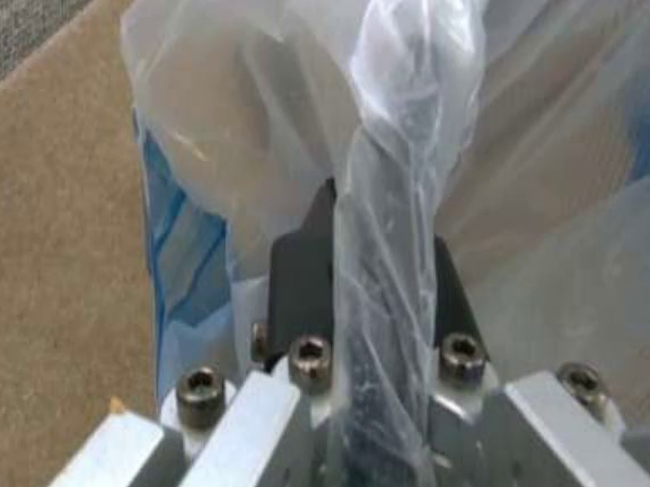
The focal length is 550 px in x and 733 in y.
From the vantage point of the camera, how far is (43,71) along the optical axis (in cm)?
45.4

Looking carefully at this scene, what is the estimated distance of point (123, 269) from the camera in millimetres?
429

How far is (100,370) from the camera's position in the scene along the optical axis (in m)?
0.40

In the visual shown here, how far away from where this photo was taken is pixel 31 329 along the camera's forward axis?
38.8cm

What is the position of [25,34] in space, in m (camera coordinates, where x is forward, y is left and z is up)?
(0.461, 0.259, 0.136)

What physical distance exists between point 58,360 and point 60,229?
78 millimetres

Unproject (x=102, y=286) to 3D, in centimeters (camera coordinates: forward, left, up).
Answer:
(41.8, 17.2, -2.5)

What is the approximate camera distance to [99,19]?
0.49 metres

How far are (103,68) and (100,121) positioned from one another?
4.1cm

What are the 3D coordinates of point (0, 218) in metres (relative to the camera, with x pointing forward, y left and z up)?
(0.403, 0.245, 0.014)

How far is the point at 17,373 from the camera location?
14.78 inches

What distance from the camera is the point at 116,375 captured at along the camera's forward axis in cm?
40.2

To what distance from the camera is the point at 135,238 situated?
0.44 meters

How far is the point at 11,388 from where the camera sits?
0.37 m
